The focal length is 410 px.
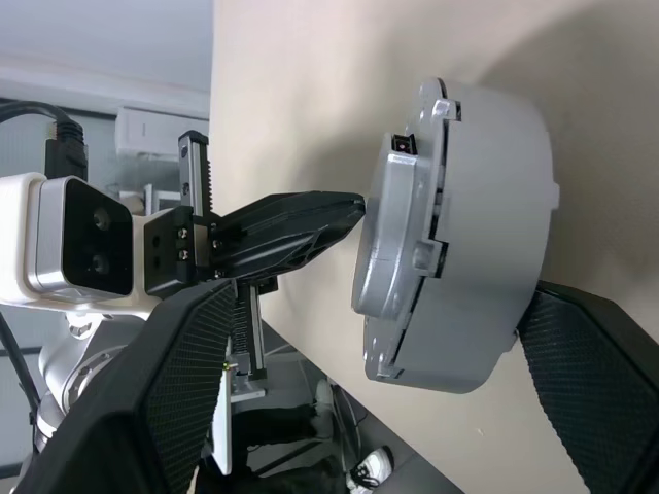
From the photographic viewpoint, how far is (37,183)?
0.128 metres

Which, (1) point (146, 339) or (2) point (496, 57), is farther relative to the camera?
(2) point (496, 57)

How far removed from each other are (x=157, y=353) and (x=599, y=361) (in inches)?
2.82

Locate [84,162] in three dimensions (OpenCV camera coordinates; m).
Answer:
(-0.100, -0.036, 0.167)

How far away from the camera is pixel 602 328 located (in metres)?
0.068

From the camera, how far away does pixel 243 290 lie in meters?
0.181

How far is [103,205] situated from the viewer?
0.477 feet

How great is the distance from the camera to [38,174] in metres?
0.130

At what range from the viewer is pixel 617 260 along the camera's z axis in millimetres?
97

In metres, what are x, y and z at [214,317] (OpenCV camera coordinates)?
(-0.023, 0.015, 0.085)

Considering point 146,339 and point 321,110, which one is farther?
point 321,110

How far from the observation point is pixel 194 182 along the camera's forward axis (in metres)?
0.177

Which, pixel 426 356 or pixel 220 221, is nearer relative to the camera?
pixel 426 356

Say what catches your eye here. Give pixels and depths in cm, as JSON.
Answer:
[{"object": "motor housing", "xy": [494, 226], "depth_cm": 7.9}]

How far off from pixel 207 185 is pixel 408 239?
12.3cm

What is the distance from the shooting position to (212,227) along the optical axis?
0.172 m

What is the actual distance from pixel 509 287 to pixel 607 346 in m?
0.020

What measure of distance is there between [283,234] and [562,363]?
0.097 m
